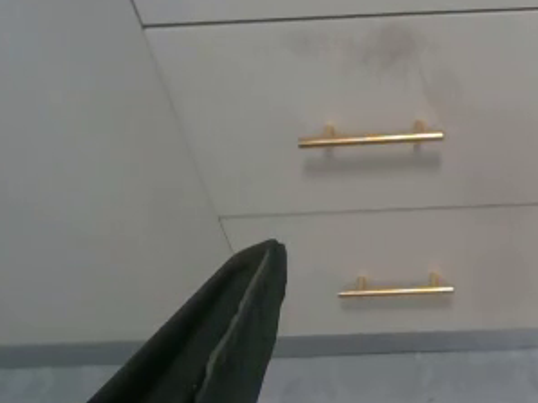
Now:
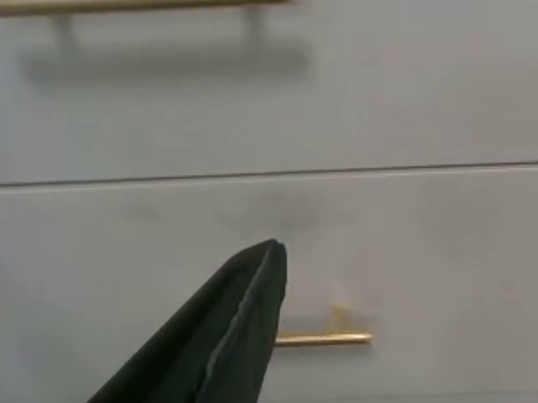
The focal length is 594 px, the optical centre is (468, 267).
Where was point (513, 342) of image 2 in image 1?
[535, 159]
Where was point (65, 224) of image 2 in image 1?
[254, 49]
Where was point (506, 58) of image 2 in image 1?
out of view
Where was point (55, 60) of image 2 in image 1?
out of view
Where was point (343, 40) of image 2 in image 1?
out of view
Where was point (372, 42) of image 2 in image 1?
out of view
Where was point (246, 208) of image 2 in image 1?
[370, 37]
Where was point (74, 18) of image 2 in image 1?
out of view
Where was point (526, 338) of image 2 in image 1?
out of view
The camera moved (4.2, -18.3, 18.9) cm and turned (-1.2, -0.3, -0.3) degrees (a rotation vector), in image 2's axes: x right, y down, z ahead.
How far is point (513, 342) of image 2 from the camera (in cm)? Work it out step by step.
Match in image 1: (535, 159)
Lens distortion: small
Corrected for the turn = (535, 159) rotated by (1.2, 0.3, 0.3) degrees = (539, 146)
Shift in y = 146 - 342 = -196 px
Pixels from centre = 146 - 267 = -121 px
Depth = (focal length * move down - pixels from centre * move ahead) / shift = (594 * (-18.3) - (-121) * 18.9) / (-196) = (-10870.2 - (-2286.9)) / (-196) = -8583.3 / (-196) = 43.8 cm
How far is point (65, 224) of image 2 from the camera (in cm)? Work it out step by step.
Match in image 1: (254, 49)
Lens distortion: small
Corrected for the turn = (254, 49) rotated by (1.2, 0.3, 0.3) degrees = (257, 34)
Shift in x = 257 - 65 = 192 px
Pixels from centre = 257 - 468 = -211 px
Depth = (focal length * move right - pixels from centre * move ahead) / shift = (594 * 4.2 - (-211) * 18.9) / 192 = (2494.8 - (-3987.9)) / 192 = 6482.7 / 192 = 33.8 cm
